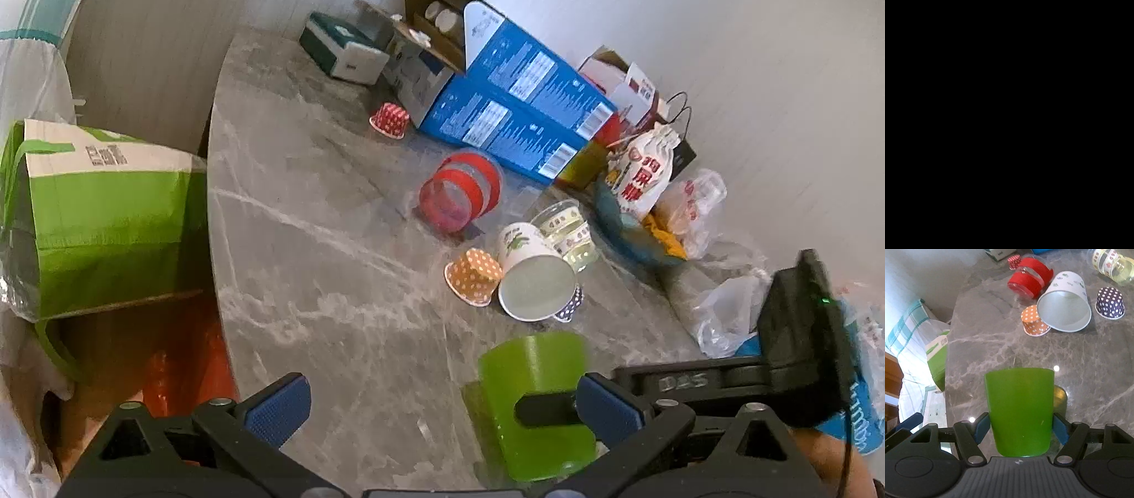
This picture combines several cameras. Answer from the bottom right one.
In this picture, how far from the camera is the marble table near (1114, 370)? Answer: 0.150 m
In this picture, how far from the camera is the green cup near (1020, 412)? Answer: 0.108 m
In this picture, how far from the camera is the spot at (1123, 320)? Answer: 0.163 m
